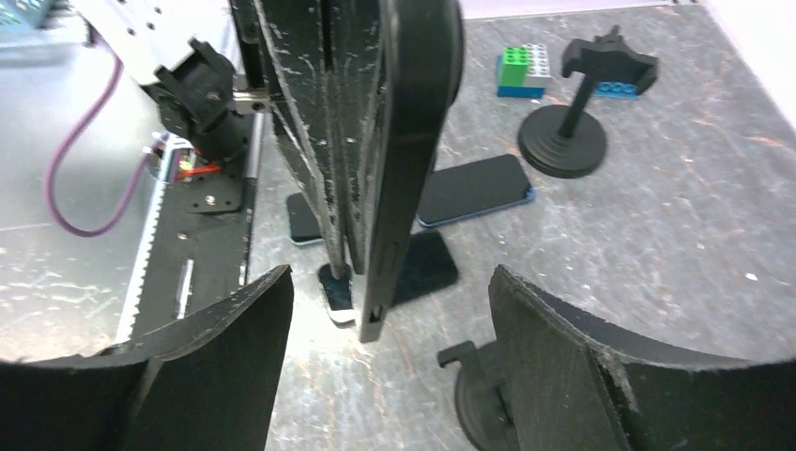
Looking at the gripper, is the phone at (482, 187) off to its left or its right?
Right, I think.
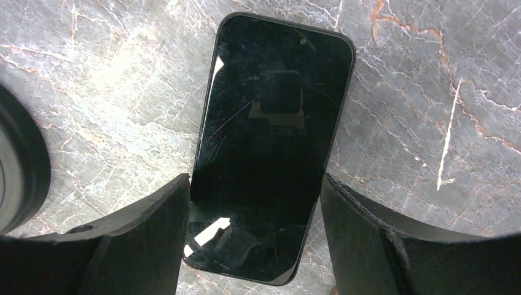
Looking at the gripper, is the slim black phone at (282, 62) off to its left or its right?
Right, I think.
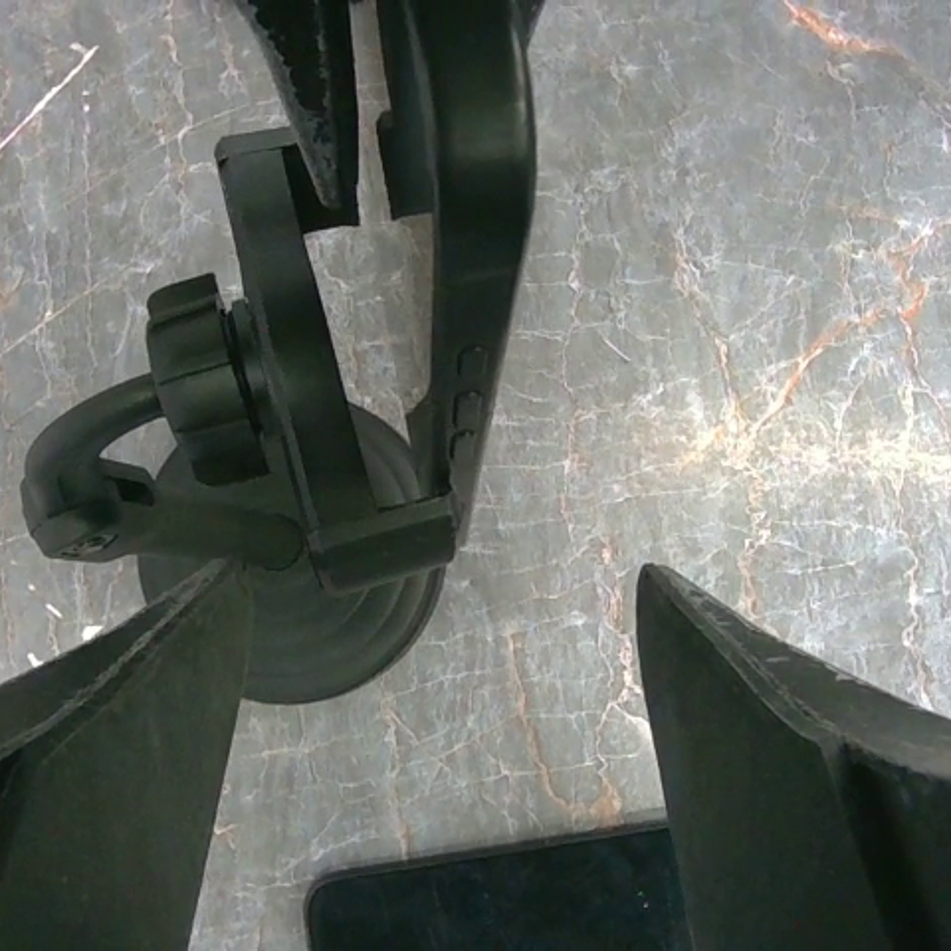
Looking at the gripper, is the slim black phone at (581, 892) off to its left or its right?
Right, I think.
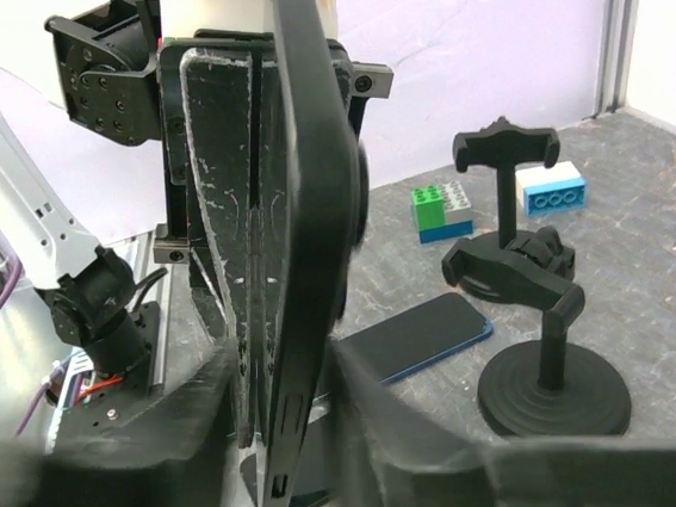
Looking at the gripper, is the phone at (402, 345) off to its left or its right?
Right, I think.
